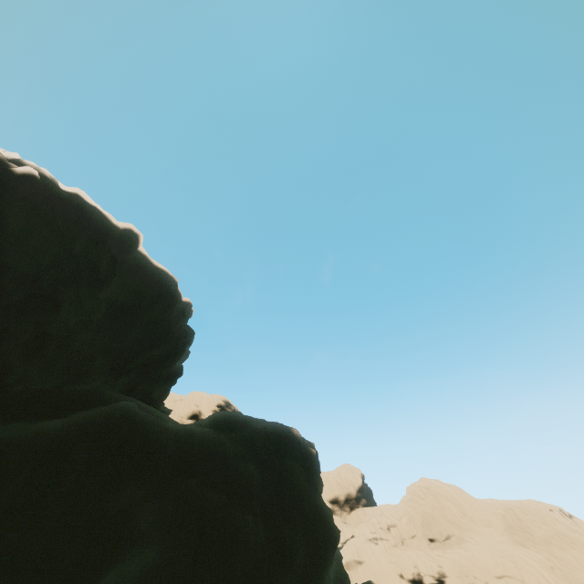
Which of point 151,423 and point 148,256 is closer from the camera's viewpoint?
point 151,423

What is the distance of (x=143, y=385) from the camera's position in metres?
30.4

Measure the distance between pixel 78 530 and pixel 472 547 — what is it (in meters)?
63.4

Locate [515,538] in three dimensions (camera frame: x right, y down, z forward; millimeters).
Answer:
(37797, 41817, 49469)

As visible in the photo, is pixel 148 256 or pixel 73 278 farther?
pixel 148 256

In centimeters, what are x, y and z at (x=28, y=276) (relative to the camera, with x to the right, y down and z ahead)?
(-1947, -111, 2159)

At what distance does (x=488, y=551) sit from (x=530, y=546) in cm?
658

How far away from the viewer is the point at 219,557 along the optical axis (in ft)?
45.8

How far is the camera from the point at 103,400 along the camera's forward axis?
903 inches

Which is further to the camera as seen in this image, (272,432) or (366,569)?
(366,569)

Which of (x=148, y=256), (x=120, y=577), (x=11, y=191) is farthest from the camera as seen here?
(x=148, y=256)

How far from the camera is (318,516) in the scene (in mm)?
18297

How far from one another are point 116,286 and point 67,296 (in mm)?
7052

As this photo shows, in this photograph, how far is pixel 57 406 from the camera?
2123 cm

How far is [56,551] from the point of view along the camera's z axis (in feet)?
45.6

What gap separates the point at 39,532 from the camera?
14.0 meters

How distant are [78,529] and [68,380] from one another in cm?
1071

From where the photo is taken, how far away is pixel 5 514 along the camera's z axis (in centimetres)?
1395

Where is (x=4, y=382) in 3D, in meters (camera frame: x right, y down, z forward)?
(-19.78, 6.24, 20.06)

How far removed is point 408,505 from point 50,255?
78630 millimetres

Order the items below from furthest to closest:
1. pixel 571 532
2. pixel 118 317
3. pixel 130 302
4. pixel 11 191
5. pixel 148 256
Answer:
pixel 571 532 → pixel 148 256 → pixel 130 302 → pixel 118 317 → pixel 11 191

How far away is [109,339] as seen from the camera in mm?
28453

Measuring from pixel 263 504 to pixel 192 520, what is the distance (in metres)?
4.47
